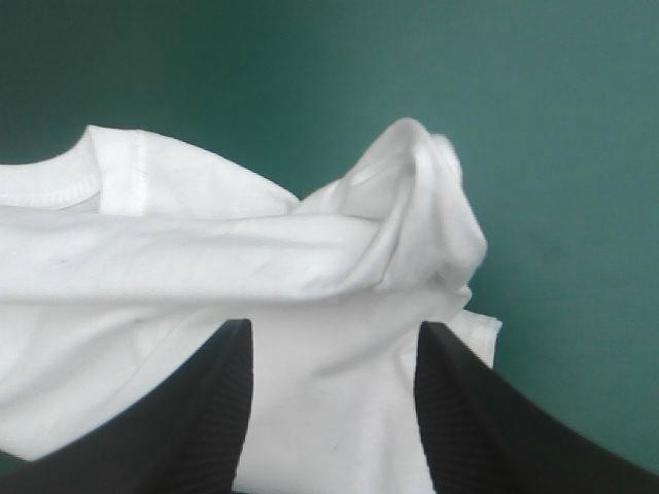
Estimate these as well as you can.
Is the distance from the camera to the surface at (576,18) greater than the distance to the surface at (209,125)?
no

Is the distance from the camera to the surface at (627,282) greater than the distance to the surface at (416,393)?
yes

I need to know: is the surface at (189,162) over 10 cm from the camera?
yes

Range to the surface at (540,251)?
20.8 cm

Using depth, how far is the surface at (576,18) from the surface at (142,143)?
19.4 cm

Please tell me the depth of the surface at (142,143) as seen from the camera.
23.8 cm

